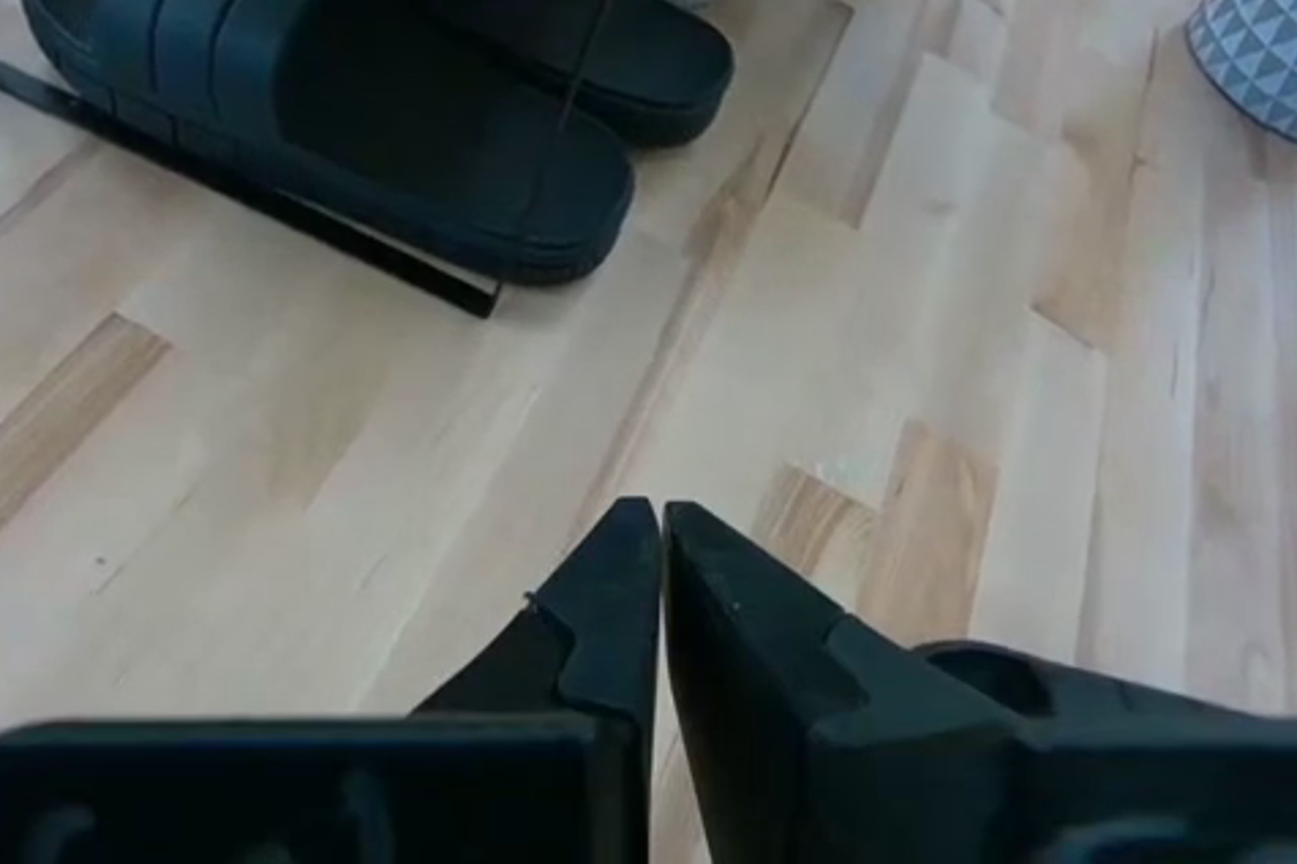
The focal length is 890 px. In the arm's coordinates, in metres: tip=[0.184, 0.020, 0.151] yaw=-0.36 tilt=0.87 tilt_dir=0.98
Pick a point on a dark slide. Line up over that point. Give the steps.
Dark slide: pixel (230, 28)
Going straight down, the gripper lands at: (459, 721)
Offset right in the picture ≈ -0.094 m
Offset up in the picture ≈ 0.193 m
Picture right, in the arm's axes = (cos(yaw), sin(yaw)) = (cos(-0.36), sin(-0.36)) = (0.936, -0.352)
Picture up, in the arm's axes = (-sin(yaw), cos(yaw)) = (0.352, 0.936)
Move = offset right × picture right + offset up × picture up = -0.094 × (0.936, -0.352) + 0.193 × (0.352, 0.936) = (-0.020, 0.214) m
Goal = tip + move = (0.184, 0.020) + (-0.020, 0.214) = (0.164, 0.234) m
Distance to move = √((-0.020)² + 0.214²) = 0.215 m
Lined up before the move (within 0.02 m)? 0.215 ≥ 0.02, so no
